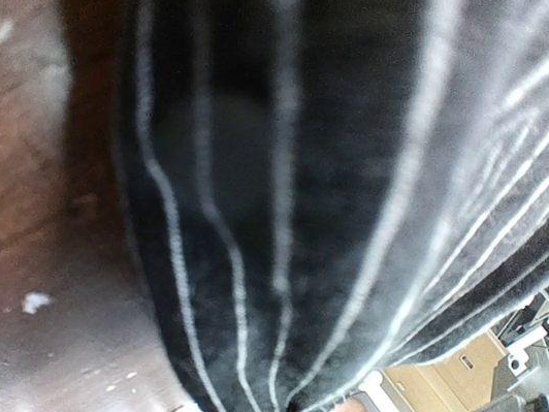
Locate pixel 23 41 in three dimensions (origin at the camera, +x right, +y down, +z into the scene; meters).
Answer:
(-0.019, -0.013, 0.020)

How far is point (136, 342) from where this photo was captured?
0.224ft

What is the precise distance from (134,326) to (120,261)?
0.079 ft

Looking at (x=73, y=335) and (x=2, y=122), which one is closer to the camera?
(x=2, y=122)

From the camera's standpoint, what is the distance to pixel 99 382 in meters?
0.073

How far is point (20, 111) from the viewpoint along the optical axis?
0.076 ft

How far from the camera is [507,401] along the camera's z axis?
135 millimetres

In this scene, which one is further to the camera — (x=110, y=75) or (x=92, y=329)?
(x=92, y=329)

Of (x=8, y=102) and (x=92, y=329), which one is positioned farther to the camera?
(x=92, y=329)

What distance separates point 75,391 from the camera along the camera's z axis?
2.72 inches

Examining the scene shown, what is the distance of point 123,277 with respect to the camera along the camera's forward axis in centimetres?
4.9

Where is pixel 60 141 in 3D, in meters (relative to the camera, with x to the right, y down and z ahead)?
(-0.020, -0.006, 0.028)

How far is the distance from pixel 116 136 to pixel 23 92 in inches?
0.43

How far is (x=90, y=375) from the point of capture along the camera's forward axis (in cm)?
6.7

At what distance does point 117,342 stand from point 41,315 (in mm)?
24

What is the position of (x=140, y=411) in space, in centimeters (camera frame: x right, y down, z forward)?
(-5.6, 8.6, 12.0)

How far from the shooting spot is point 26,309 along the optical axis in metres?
0.039

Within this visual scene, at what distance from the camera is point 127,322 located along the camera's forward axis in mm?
60
